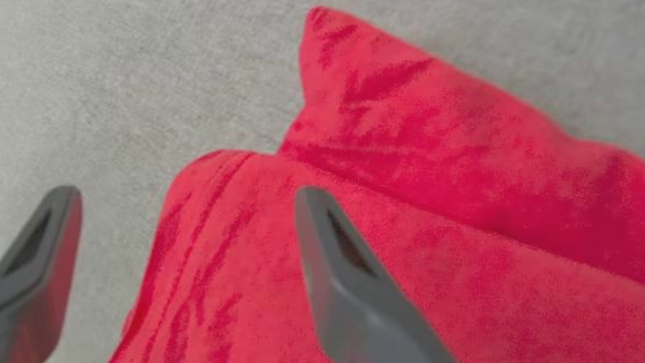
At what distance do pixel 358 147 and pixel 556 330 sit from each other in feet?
0.21

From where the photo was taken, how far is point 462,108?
0.495ft

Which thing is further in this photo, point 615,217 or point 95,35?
point 95,35

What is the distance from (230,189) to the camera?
0.17m

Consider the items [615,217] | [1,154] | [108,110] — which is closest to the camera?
[615,217]

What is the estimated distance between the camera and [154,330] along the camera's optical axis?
16.1 centimetres

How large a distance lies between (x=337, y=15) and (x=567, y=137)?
68mm

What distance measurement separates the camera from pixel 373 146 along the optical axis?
6.22 inches

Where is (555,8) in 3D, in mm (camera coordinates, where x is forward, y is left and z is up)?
(180, -67, 51)

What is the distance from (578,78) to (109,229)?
7.64 inches

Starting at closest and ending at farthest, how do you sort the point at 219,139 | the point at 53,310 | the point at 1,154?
the point at 53,310, the point at 219,139, the point at 1,154

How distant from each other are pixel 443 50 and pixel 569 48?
3.5cm

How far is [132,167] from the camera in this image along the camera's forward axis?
0.816 ft

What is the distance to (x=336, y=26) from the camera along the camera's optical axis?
16.1 centimetres

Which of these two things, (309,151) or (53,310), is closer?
(53,310)

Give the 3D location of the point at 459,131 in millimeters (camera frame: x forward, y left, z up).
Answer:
(150, -33, 13)

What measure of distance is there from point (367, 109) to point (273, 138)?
0.06 meters

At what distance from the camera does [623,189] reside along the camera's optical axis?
0.495ft

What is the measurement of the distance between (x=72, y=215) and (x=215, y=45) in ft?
0.56

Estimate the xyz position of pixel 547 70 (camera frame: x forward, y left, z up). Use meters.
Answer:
(0.176, -0.063, 0.032)

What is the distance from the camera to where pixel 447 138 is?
151mm

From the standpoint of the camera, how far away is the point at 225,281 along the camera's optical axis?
0.16m

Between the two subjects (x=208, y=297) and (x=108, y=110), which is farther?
(x=108, y=110)
